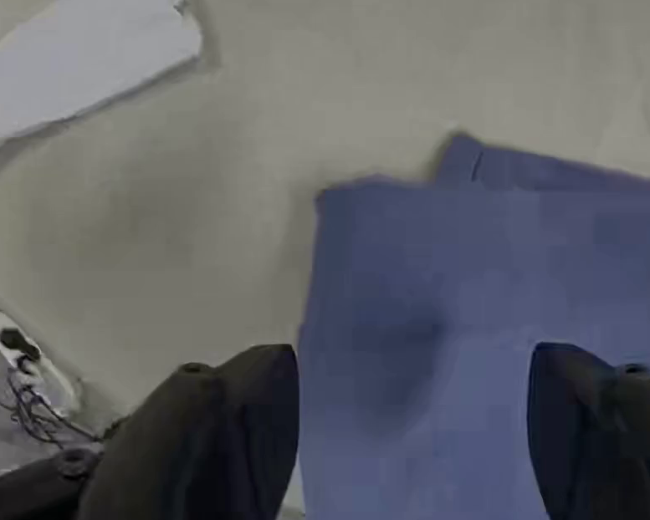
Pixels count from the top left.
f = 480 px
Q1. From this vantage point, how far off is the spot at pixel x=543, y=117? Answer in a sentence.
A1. Measured from the camera, the spot at pixel x=543, y=117 is 22.4 centimetres away.

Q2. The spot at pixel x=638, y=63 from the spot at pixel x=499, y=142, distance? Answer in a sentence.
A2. The straight-line distance between the spot at pixel x=638, y=63 and the spot at pixel x=499, y=142 is 9.7 centimetres.

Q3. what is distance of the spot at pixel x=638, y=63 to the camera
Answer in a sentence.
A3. The spot at pixel x=638, y=63 lies at roughly 21.0 centimetres from the camera.

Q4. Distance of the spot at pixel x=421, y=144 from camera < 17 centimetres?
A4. no

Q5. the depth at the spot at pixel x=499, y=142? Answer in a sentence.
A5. The distance between the lens and the spot at pixel x=499, y=142 is 23.0 centimetres.

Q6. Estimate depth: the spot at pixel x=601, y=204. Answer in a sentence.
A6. The z-distance from the camera to the spot at pixel x=601, y=204 is 21.5 centimetres.

